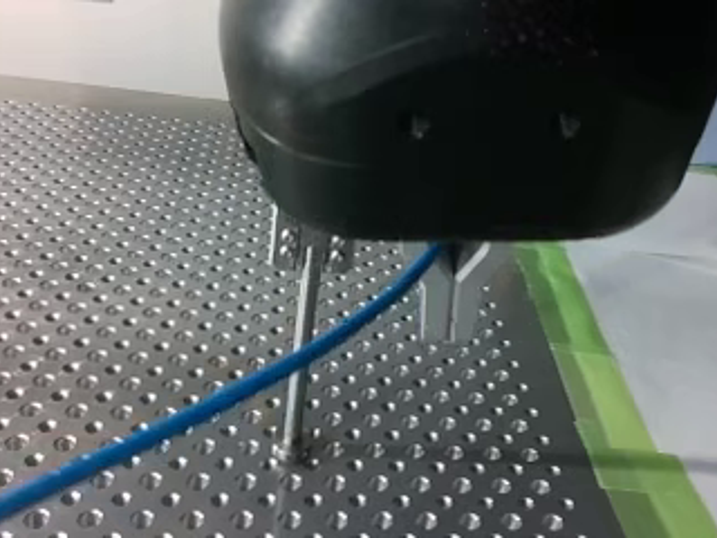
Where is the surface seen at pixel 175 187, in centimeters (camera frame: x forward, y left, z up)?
(53.0, 13.8, 6.2)

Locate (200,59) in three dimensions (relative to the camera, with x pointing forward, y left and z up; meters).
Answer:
(0.789, 0.177, 0.236)

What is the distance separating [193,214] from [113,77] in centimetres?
33.3

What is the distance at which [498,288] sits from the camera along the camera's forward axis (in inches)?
18.54

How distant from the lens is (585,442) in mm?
353

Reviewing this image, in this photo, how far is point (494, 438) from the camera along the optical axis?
346 mm

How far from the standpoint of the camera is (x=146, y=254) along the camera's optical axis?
1.466 feet

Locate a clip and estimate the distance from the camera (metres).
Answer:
[303,243], 0.257 metres

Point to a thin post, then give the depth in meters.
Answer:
[294, 406], 0.306 meters

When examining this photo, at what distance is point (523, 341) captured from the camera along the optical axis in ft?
1.378

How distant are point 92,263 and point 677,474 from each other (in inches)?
14.06

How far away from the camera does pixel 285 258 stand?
263 millimetres

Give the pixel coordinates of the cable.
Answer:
[231, 393]

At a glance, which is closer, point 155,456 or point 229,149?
point 155,456

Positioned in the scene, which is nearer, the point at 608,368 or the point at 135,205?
the point at 608,368

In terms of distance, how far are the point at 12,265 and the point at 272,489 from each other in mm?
226

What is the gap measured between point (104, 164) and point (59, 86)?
17.7 cm

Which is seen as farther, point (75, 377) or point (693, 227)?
point (693, 227)

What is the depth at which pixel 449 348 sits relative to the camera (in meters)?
0.404

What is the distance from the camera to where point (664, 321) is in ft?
1.546
